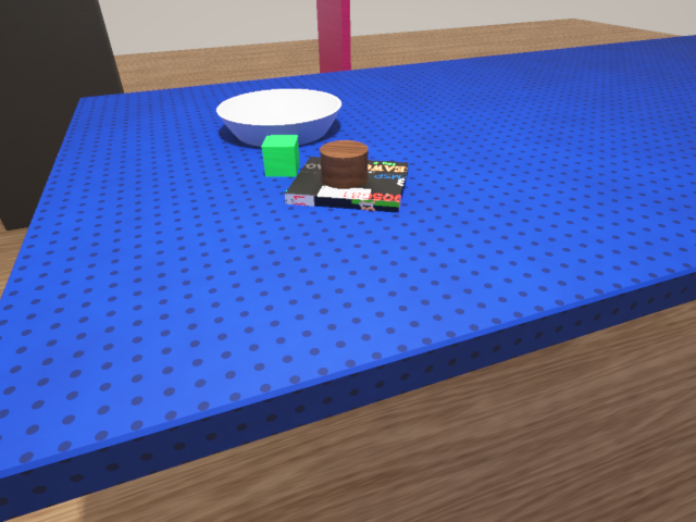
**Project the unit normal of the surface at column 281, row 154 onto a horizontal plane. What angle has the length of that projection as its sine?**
90 deg.

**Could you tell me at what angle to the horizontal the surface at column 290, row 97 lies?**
63 deg.

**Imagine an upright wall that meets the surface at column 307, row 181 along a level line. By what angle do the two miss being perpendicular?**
0 deg.

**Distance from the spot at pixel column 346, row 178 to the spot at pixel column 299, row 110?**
219 millimeters.

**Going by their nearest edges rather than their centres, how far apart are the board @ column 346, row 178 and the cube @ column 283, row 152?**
6 millimeters.

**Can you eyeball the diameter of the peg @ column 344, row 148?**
37 millimeters.

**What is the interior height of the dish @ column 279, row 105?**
24 millimeters.

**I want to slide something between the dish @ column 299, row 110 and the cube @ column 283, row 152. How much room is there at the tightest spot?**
27 millimeters.

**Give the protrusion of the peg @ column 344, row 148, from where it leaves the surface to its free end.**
25 millimeters.

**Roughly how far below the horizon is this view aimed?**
34 deg.

